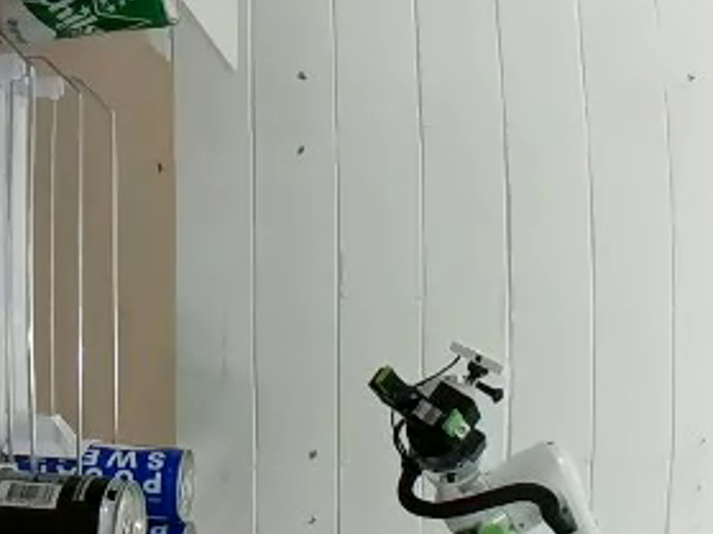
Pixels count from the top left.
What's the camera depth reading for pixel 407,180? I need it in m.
About 2.17 m
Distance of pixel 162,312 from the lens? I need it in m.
About 1.07 m
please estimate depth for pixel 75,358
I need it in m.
About 0.77 m
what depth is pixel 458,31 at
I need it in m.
About 2.17 m
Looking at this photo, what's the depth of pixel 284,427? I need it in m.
About 2.14 m
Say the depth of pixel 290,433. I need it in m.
About 2.14 m
